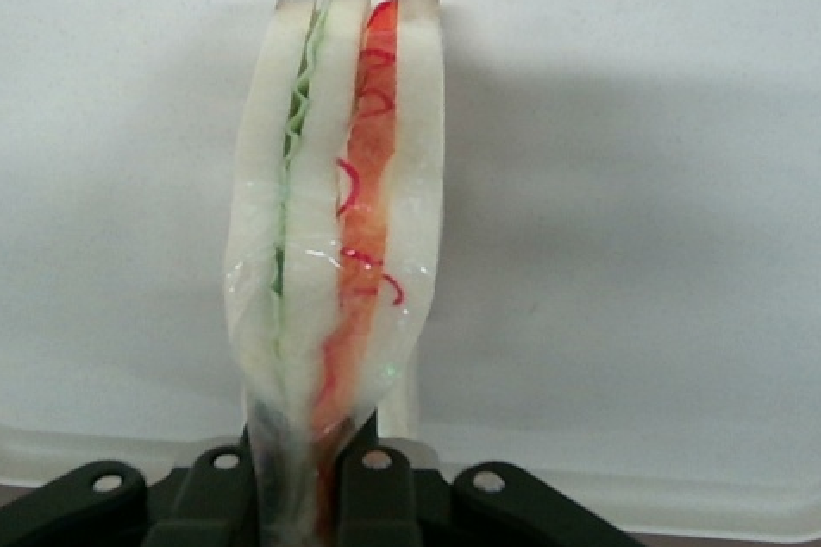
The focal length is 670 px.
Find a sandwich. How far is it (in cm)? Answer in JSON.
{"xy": [335, 238], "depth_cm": 13.5}
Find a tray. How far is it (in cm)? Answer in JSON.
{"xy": [678, 116], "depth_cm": 22.1}
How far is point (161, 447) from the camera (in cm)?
27.3
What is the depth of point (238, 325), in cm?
13.0
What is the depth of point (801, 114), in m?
0.220
